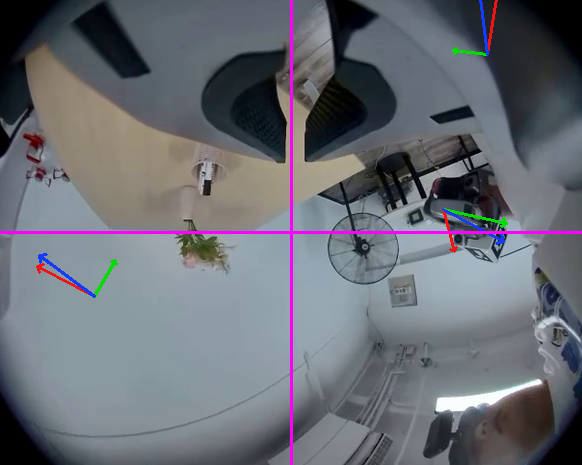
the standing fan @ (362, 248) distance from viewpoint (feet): 5
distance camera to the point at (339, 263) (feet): 5
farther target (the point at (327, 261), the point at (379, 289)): point at (379, 289)
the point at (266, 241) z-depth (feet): 4
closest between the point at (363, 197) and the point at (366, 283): point at (366, 283)
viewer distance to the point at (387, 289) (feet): 7
